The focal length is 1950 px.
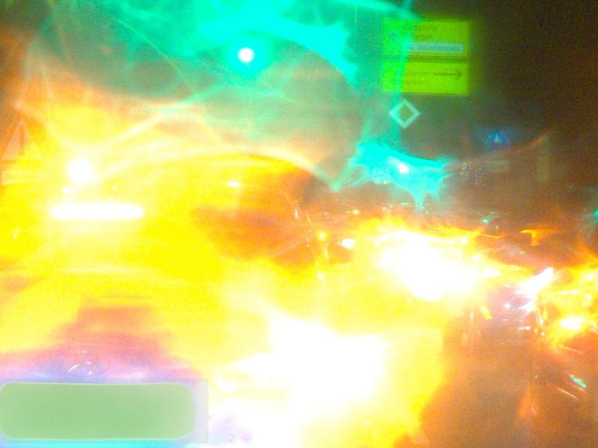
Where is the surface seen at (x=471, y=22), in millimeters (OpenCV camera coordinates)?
(4422, -5129, 49848)

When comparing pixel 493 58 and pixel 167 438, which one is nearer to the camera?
pixel 167 438

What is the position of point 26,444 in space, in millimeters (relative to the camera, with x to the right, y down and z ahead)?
(-782, 632, 5594)

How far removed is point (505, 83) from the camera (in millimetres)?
49834

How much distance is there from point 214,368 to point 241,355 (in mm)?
92

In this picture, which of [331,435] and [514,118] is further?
[514,118]

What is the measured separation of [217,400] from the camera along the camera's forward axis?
18.6 ft

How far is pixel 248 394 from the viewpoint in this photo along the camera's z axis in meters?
5.66

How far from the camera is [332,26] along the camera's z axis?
49.9m

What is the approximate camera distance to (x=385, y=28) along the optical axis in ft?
163

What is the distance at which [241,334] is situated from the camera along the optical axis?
18.5 ft

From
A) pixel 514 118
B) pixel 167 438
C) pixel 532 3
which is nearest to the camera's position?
pixel 167 438

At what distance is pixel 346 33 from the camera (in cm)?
4986

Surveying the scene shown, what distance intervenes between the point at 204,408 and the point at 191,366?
13 centimetres

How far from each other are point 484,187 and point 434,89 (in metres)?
2.80

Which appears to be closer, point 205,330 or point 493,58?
point 205,330

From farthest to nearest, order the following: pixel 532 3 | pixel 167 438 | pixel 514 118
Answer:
pixel 532 3, pixel 514 118, pixel 167 438

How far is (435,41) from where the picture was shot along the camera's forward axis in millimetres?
49800

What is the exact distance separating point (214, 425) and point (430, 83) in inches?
1753

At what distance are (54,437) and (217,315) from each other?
585 millimetres

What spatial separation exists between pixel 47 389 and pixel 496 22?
4492cm

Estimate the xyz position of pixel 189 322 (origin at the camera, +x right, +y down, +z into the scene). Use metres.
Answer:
(-0.32, 0.28, 5.64)

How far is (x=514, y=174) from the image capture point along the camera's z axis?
1811 inches
